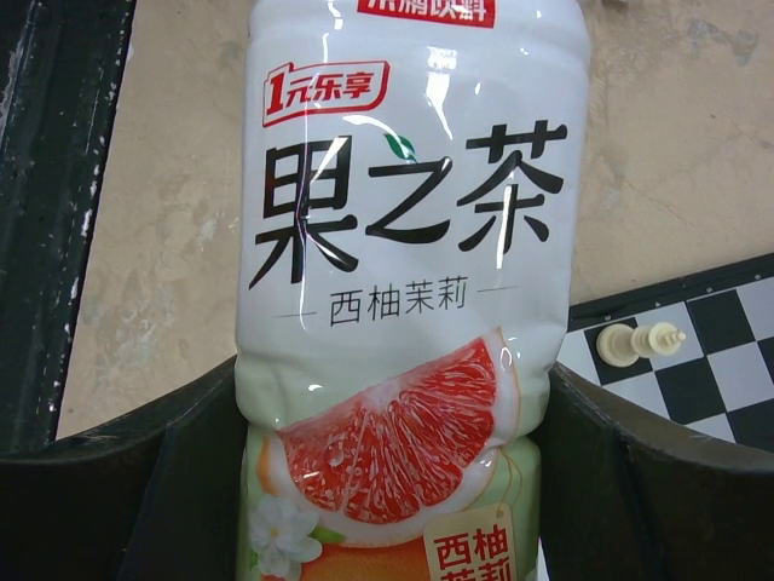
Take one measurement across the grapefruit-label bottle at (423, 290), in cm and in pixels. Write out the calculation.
Actual span ≈ 7.0 cm
Opposite edges: (240, 284), (567, 296)
Span in pixels = √((567 − 240)² + (296 − 284)²) = 327 px
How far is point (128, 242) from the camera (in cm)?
30.4
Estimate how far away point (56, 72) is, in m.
0.317
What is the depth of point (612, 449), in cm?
7.9
